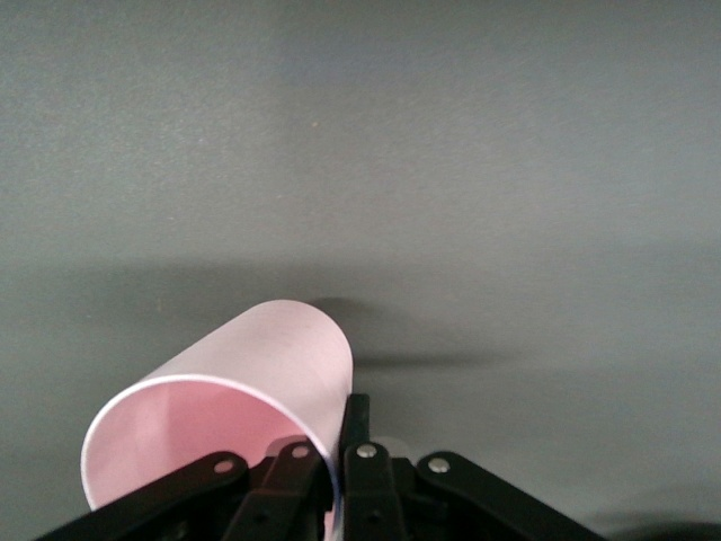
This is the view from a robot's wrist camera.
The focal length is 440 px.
Q: Can you tell how far pixel [578, 351] is from the camera in m?
A: 0.214 m.
Q: how far behind pixel [379, 522], depth-wise, is pixel [557, 477] in m?
A: 0.141 m.
Q: From pixel [578, 351], how far is pixel [481, 313] in m?
A: 0.053 m.
Q: Checking: how far is pixel [481, 313] from my camera right now in m?
A: 0.211 m.
